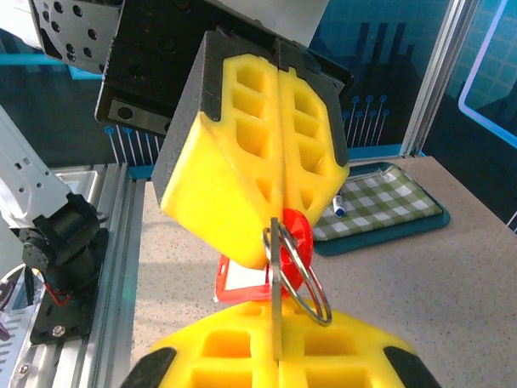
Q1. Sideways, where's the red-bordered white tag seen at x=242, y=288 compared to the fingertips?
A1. 1.0 centimetres to the left

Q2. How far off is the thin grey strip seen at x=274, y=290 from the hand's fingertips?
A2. 2.7 centimetres

